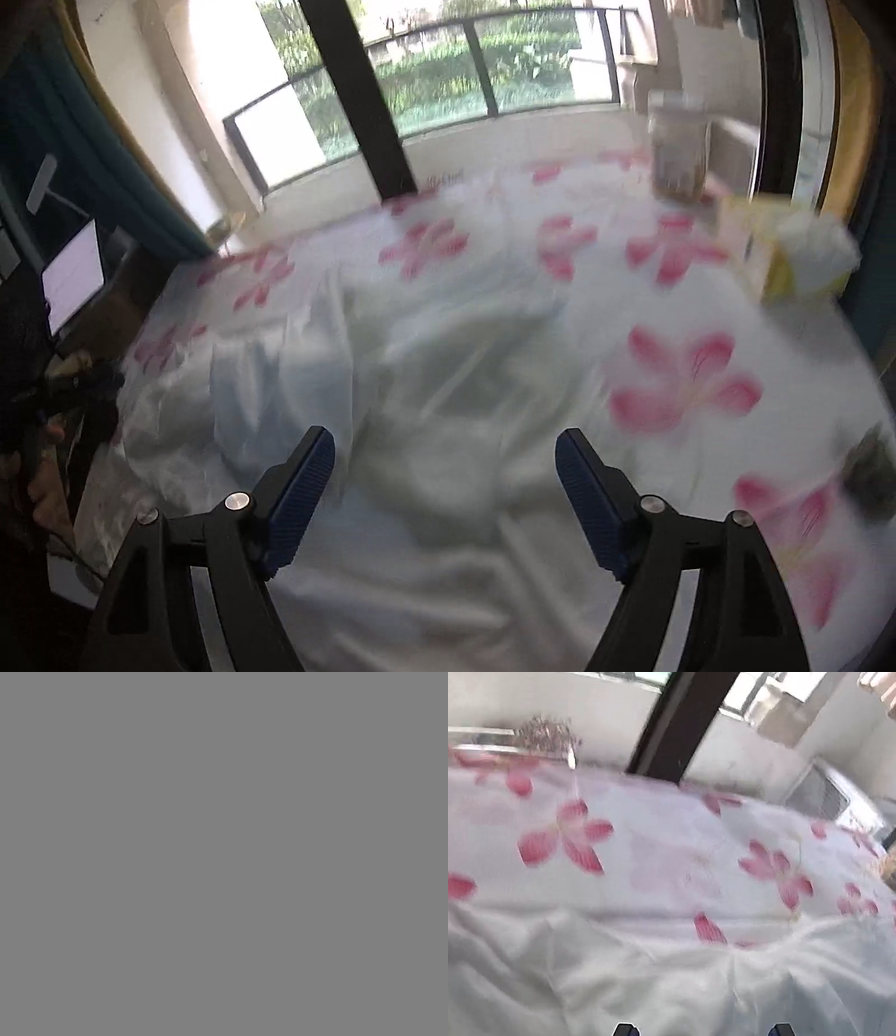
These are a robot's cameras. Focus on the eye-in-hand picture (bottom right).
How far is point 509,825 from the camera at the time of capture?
1.026 ft

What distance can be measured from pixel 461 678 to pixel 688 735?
1.48 metres

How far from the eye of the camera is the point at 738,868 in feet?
1.31

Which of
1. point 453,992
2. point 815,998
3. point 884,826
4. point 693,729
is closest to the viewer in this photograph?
point 453,992

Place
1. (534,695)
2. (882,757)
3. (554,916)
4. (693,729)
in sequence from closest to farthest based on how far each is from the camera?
(554,916), (693,729), (534,695), (882,757)

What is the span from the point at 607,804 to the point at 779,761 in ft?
6.83

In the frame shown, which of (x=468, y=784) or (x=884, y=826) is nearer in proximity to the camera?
(x=468, y=784)

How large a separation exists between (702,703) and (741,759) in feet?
5.86

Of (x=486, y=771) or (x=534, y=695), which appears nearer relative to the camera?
(x=486, y=771)

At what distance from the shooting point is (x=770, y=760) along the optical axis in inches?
88.26

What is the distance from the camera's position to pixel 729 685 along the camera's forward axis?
0.48m

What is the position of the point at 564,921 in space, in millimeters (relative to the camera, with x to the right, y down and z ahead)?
(-74, 44, 242)

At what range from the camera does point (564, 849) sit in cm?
31.8

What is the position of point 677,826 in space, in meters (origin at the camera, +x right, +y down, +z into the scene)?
(0.006, -0.032, 0.414)

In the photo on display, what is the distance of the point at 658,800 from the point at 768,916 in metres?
0.19

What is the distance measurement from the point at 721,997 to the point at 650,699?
1.81 metres

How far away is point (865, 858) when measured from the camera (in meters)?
0.59

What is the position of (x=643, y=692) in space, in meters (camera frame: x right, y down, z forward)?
(-0.155, -0.832, 1.742)

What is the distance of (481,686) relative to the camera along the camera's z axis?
1.44 metres

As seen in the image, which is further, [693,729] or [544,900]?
[693,729]

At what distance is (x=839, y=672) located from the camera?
1810 mm

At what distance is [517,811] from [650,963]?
199 mm

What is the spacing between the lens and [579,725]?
69.59 inches
